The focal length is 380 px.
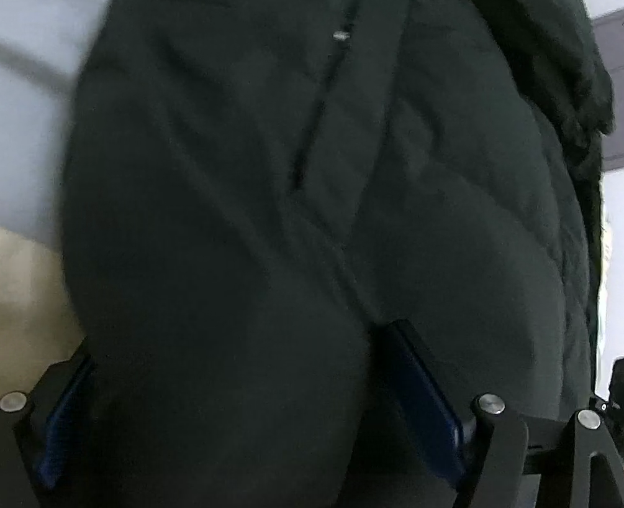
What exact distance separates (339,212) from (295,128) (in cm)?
3.1

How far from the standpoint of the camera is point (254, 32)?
11.0cm

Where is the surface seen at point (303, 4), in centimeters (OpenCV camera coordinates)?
(0.0, -9.2, 12.0)

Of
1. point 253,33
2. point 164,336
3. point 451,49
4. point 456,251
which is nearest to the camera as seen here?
point 164,336

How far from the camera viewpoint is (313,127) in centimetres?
12.4

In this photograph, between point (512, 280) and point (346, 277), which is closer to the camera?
point (346, 277)

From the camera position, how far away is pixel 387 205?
0.469 ft

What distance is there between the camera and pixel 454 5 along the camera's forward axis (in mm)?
194

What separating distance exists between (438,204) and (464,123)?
44 millimetres

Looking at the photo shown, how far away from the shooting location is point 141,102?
9.2 centimetres

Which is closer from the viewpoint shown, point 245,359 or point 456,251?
point 245,359

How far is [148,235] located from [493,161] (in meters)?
0.155

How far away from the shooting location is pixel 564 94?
27.5 cm

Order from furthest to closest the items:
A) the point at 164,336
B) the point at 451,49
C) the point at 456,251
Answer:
the point at 451,49 → the point at 456,251 → the point at 164,336

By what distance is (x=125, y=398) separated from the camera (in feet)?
0.274

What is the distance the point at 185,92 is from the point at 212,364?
0.249 ft

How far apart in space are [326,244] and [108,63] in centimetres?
9.2

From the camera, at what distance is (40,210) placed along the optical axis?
90 mm

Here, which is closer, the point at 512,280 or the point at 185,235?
the point at 185,235

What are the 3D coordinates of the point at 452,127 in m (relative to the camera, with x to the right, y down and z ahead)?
(0.065, -0.054, 0.155)

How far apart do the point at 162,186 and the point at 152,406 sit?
0.057m

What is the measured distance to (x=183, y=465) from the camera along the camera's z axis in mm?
80

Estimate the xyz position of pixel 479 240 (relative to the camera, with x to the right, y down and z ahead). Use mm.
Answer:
(72, -5, 151)
